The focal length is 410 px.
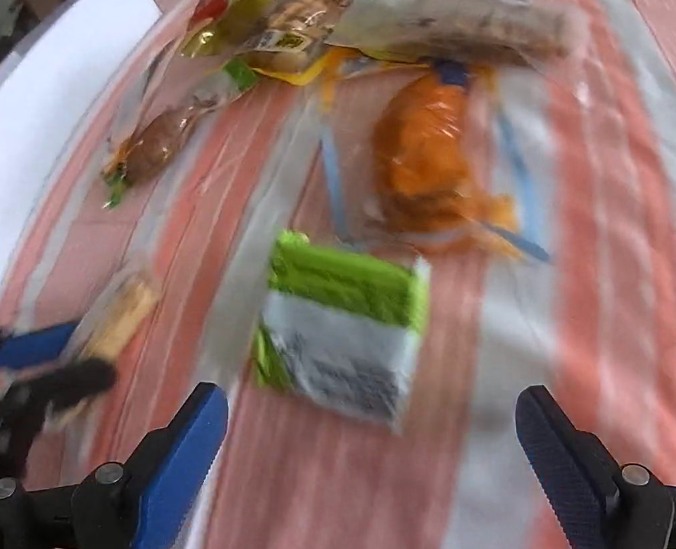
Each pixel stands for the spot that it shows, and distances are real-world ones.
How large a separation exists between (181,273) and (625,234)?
0.622 feet

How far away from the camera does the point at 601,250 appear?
4.88 inches

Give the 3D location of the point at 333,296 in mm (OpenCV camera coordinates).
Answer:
(-1, 7, 125)

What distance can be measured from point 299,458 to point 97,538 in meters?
0.084

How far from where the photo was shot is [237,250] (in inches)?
7.07

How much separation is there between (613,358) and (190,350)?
6.28 inches

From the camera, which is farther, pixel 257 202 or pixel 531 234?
pixel 257 202

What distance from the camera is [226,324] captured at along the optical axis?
0.163 metres

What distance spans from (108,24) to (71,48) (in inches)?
2.53

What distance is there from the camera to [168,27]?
0.382 m

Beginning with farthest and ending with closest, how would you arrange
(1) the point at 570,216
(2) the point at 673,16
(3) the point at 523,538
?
(2) the point at 673,16
(1) the point at 570,216
(3) the point at 523,538

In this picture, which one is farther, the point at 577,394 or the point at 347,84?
the point at 347,84

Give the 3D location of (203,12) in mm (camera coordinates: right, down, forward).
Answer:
(-92, -172, 223)

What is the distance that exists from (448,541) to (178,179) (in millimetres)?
219

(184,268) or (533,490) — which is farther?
(184,268)

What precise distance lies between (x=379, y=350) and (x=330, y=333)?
16 mm

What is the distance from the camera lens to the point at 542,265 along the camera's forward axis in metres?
0.130

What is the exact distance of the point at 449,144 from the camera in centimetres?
15.1

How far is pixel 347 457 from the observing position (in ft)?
0.407

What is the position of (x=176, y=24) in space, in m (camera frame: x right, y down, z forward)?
(-0.186, -0.279, 0.376)

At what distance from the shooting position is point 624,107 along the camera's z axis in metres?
0.146

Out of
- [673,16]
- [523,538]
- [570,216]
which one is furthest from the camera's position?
[673,16]

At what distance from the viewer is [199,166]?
0.721 ft
